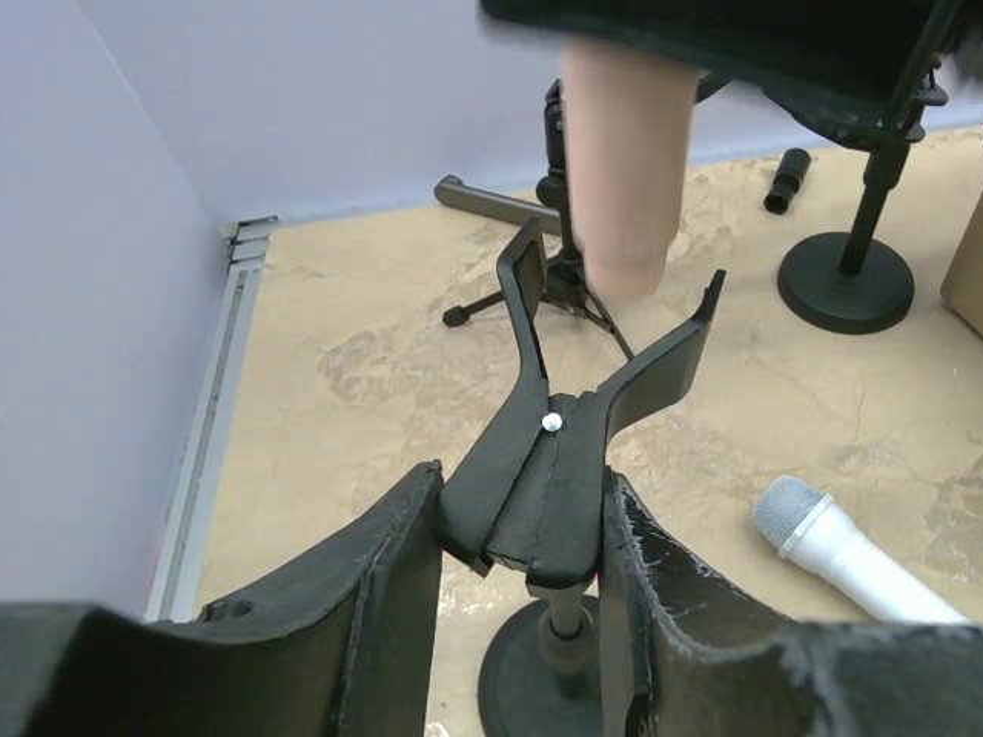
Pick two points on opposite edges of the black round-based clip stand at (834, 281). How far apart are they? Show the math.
Real span ≈ 10.8 cm
Endpoints: (779, 269), (912, 299)
Span in pixels = √((912 - 779)² + (299 - 269)²) = 136 px
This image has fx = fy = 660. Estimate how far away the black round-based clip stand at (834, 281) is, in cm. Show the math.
Depth = focal length · real span / span in pixels = 660 · 10.8 / 136 = 52.4 cm
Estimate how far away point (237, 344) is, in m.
0.596
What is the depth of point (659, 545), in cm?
9.8
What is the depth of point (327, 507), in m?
0.477
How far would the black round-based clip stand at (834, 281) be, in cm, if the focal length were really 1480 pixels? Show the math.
Depth = focal length · real span / span in pixels = 1480 · 10.8 / 136 = 117.5 cm
